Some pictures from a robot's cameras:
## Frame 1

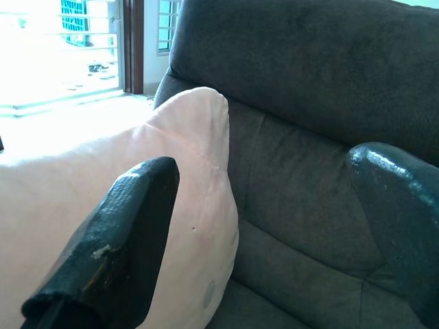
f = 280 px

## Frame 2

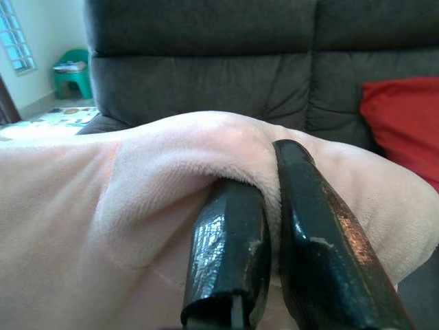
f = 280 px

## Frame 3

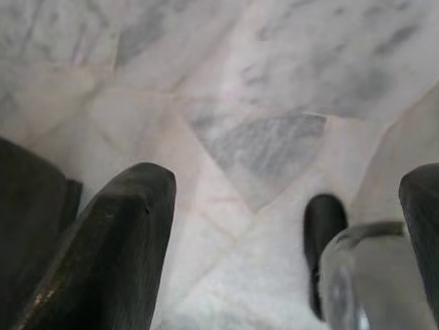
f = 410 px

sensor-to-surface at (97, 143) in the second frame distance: 11 cm.
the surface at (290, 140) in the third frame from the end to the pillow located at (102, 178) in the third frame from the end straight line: 32 cm.
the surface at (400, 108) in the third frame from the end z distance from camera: 37 cm.
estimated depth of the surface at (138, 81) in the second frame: 85 cm.
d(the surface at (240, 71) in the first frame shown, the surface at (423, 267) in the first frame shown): 45 cm.
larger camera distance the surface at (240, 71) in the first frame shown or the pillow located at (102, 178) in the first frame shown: The surface at (240, 71) in the first frame shown.
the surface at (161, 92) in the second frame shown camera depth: 85 cm.
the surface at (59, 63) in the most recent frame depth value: 70 cm.
